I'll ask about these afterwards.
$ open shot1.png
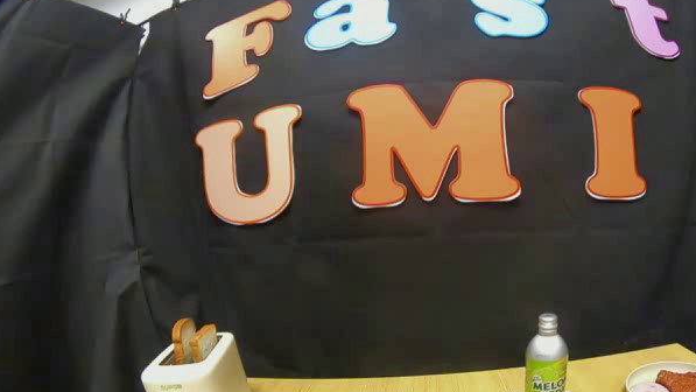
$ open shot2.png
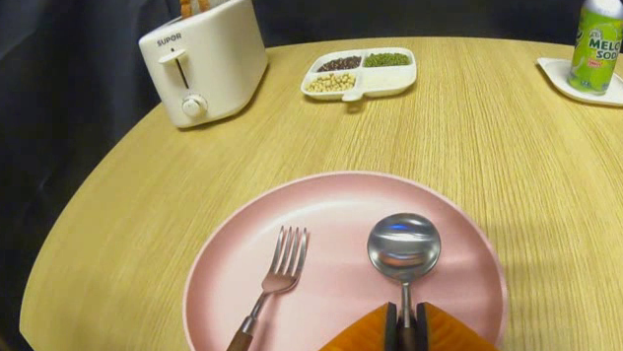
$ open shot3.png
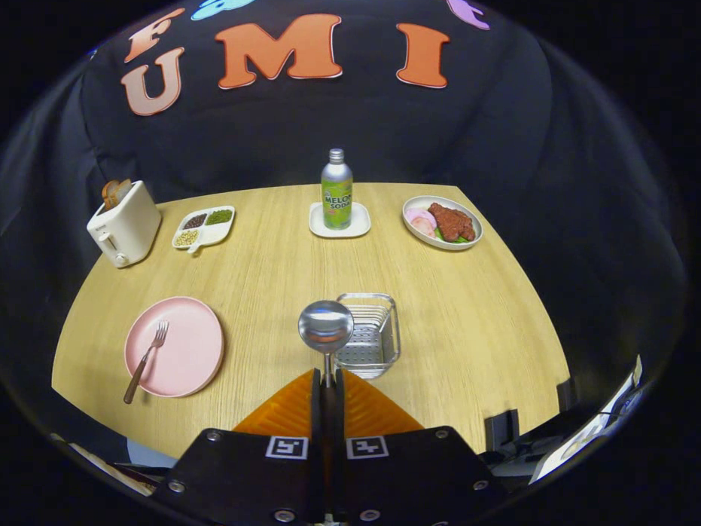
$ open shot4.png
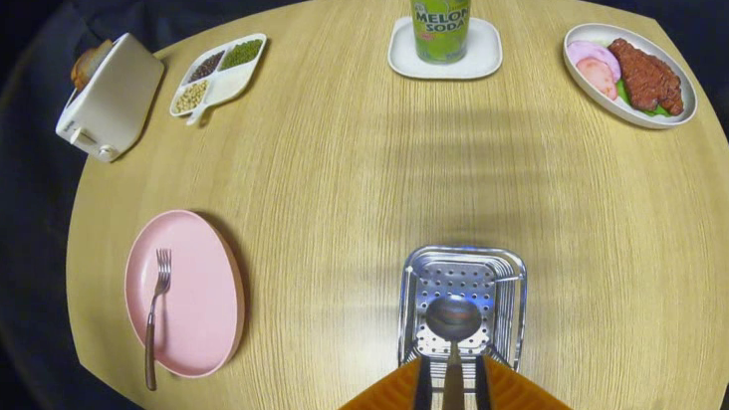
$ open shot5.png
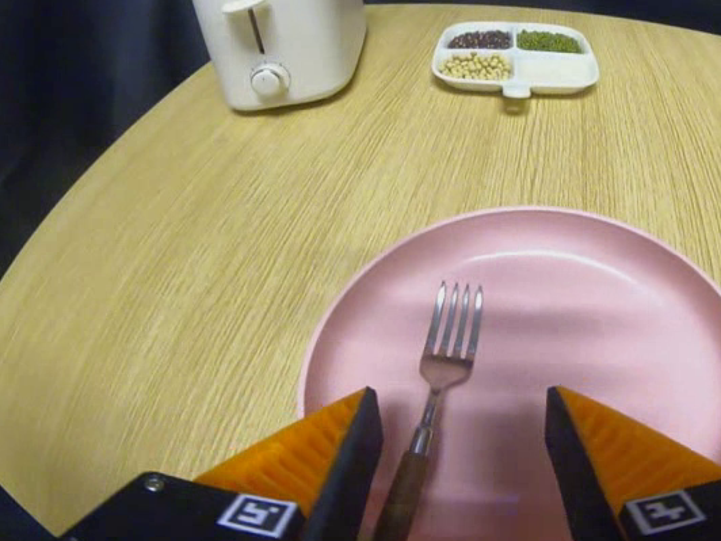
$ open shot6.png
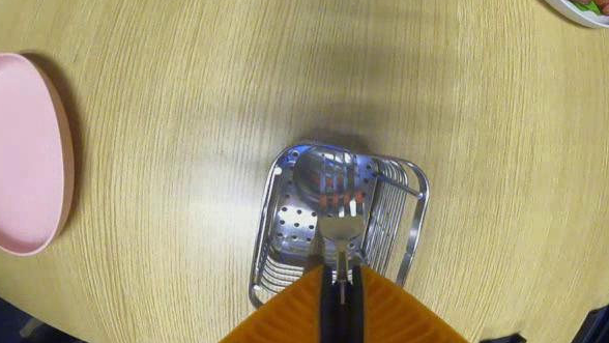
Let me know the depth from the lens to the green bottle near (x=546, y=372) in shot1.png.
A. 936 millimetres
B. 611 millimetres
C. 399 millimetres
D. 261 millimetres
C
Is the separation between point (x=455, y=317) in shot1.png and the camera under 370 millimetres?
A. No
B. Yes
A
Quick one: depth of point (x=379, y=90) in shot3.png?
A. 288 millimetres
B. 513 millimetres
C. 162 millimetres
B
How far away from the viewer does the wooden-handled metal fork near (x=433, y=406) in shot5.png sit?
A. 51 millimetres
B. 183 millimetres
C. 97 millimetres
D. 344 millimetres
B
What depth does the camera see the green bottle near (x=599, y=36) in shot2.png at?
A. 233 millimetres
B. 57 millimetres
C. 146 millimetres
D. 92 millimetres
A
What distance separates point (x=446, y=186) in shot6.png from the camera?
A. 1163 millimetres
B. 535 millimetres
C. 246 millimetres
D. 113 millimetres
C
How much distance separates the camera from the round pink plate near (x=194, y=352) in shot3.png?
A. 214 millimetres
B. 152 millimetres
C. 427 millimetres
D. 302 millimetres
D
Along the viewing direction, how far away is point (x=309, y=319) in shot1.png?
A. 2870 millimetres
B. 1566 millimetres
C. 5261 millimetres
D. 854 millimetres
D
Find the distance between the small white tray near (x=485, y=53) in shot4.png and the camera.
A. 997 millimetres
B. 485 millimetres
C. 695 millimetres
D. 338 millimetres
D
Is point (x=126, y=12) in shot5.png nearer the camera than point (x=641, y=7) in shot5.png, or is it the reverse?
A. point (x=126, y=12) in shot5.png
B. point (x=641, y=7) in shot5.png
B
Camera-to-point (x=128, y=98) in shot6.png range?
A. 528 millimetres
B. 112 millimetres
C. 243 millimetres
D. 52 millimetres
C
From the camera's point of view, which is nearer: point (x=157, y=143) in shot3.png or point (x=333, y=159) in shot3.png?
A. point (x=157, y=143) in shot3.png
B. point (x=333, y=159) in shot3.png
B
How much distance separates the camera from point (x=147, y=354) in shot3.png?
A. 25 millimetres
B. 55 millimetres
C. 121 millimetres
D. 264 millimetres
D
